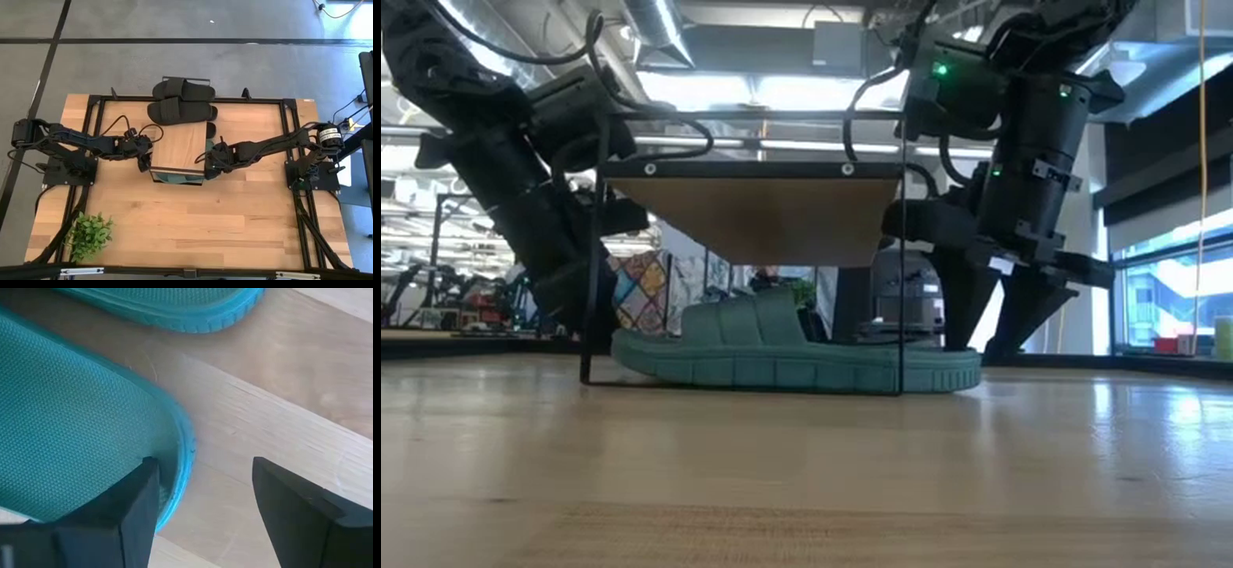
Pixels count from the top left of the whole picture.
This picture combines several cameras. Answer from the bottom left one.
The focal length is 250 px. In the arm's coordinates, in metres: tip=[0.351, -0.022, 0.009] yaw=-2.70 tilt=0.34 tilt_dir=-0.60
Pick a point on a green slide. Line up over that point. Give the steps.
Green slide: pixel (40, 412)
Going straight down, the gripper lands at: (215, 461)
Offset right in the picture ≈ -0.087 m
Offset up in the picture ≈ 0.024 m
Picture right, in the arm's axes = (cos(yaw), sin(yaw)) = (cos(-2.70), sin(-2.70)) = (-0.904, -0.427)
Picture up, in the arm's axes = (-sin(yaw), cos(yaw)) = (0.427, -0.904)
Move = offset right × picture right + offset up × picture up = -0.087 × (-0.904, -0.427) + 0.024 × (0.427, -0.904) = (0.089, 0.015) m
New position = tip + move = (0.351, -0.022) + (0.089, 0.015) = (0.440, -0.007) m
Length of the move = √(0.089² + 0.015²) = 0.090 m
Lined up already (within 0.02 m)? 0.090 ≥ 0.02, so no
